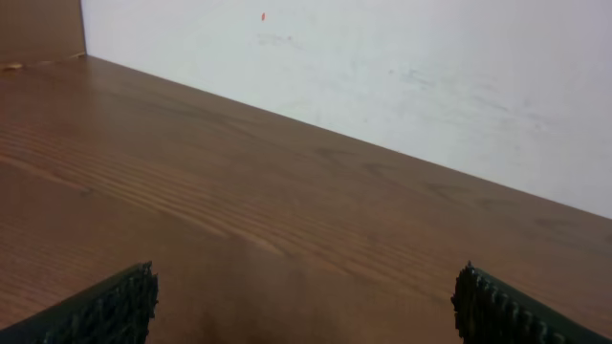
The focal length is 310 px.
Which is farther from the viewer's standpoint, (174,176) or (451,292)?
(174,176)

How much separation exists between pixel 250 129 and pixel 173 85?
8.06 inches

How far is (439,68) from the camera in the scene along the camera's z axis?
534 millimetres

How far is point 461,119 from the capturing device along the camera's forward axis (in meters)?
0.570

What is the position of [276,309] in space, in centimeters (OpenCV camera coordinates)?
(-2.7, 11.7, 26.6)

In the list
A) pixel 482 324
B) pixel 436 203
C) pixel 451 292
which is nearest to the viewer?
pixel 482 324

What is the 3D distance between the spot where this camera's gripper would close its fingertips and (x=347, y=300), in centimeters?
21.8

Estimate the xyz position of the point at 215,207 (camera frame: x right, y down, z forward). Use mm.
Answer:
(-105, 40, 352)

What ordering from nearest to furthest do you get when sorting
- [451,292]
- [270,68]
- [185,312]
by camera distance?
[185,312] → [451,292] → [270,68]

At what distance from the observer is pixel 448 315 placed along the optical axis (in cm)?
30.7

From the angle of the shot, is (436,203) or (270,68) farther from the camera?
(270,68)

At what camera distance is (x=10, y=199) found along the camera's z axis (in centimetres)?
28.8

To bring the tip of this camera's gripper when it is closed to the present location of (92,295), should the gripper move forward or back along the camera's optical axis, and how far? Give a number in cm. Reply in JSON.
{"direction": "back", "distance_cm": 2.5}

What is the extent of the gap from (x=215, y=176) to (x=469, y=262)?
1.103ft

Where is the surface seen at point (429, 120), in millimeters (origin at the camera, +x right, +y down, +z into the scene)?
(227, -97, 580)

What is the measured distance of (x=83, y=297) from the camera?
0.069m

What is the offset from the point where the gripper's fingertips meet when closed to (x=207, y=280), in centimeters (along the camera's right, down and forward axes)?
(-8.8, 6.1, 17.6)

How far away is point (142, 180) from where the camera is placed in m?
0.359

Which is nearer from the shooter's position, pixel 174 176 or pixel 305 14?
pixel 174 176

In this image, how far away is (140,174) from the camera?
366mm

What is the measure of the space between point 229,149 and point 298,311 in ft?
0.889

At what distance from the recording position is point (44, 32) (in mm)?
537

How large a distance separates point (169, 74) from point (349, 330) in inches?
22.69

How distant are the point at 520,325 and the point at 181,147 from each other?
1.431ft

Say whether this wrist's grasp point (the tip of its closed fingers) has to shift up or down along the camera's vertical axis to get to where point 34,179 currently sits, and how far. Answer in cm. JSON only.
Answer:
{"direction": "up", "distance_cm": 2.7}

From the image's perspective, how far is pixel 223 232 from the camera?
323 mm

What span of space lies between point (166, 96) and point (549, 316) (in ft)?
1.987
